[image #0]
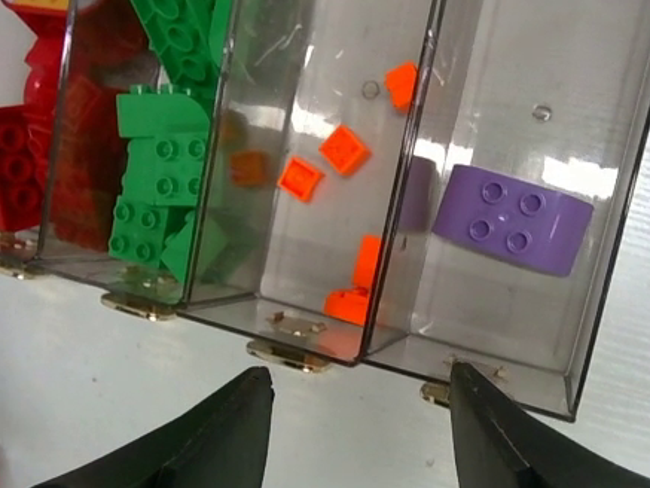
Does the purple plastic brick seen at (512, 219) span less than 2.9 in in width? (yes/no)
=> Yes.
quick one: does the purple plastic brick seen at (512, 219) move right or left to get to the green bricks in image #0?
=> Left.
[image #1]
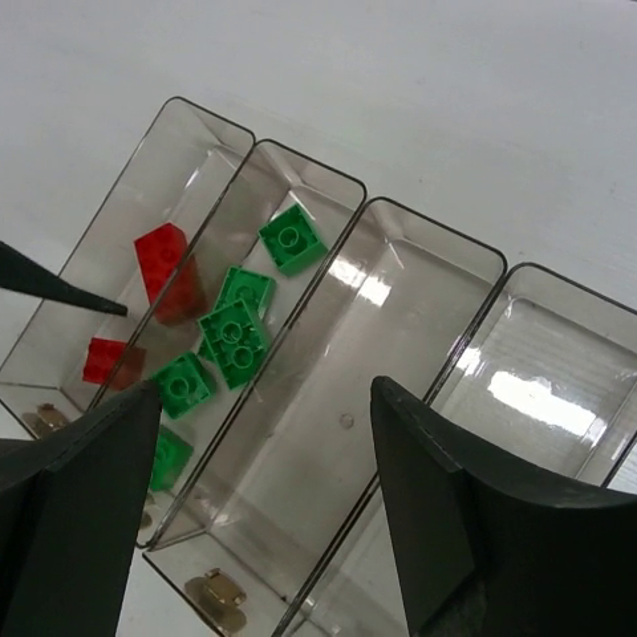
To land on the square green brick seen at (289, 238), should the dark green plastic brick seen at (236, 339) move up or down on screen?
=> Up.
